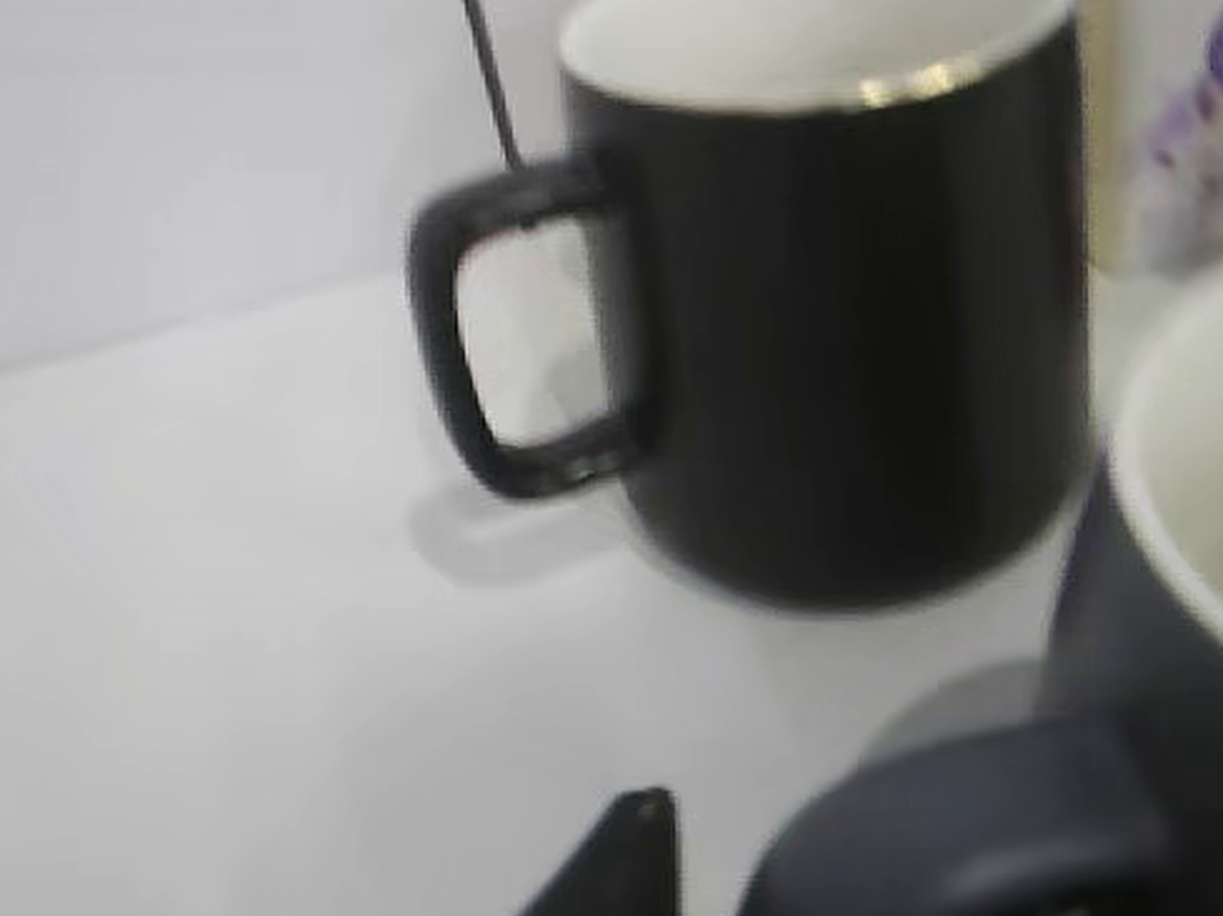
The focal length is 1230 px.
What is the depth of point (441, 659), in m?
0.211
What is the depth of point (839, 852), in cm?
10.7
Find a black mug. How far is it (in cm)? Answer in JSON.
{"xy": [824, 191], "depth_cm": 16.6}
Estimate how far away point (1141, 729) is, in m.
0.095
